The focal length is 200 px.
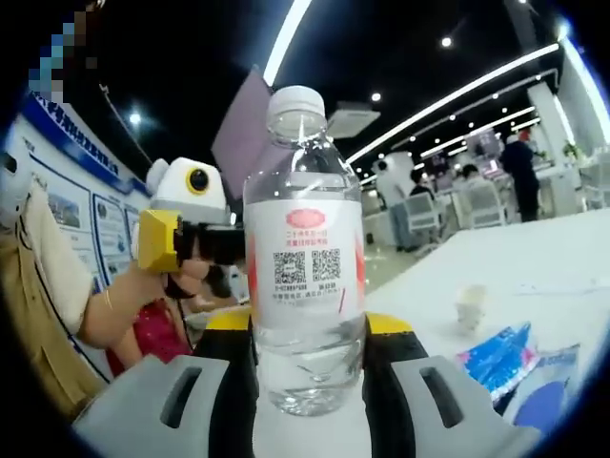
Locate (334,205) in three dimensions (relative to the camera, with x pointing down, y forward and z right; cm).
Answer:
(-0.8, 8.0, 1.0)

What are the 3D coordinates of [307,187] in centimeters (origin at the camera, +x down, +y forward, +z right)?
(-1.5, 7.9, -0.1)

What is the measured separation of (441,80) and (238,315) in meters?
4.216

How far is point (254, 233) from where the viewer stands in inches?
3.22

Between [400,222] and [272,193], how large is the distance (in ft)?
11.891

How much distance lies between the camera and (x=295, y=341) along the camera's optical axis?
0.241 feet

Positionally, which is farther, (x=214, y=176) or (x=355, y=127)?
(x=355, y=127)

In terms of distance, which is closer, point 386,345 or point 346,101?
point 386,345

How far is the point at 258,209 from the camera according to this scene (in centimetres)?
8.1

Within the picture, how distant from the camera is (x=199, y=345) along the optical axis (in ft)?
0.213

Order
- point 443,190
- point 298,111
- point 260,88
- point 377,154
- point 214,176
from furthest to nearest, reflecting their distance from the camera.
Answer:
point 377,154, point 443,190, point 260,88, point 214,176, point 298,111

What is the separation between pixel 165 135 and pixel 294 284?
10.814 feet

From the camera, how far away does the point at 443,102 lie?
2755 mm

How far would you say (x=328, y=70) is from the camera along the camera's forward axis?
214.7 centimetres

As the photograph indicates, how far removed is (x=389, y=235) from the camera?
431.4cm

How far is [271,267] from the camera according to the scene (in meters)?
0.077

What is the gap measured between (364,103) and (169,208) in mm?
3510
